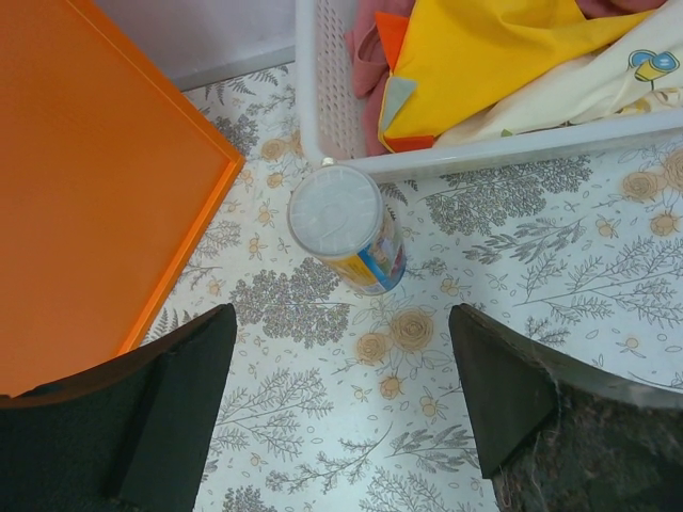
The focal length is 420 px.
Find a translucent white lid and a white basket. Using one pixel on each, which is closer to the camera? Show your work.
Translucent white lid: at (335, 212), depth ≈ 27.5 cm
White basket: at (328, 106), depth ≈ 37.5 cm
Compare the depths: 27.5 < 37.5
Answer: translucent white lid
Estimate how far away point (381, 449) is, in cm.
36.2
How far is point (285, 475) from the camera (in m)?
0.376
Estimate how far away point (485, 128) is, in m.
0.311
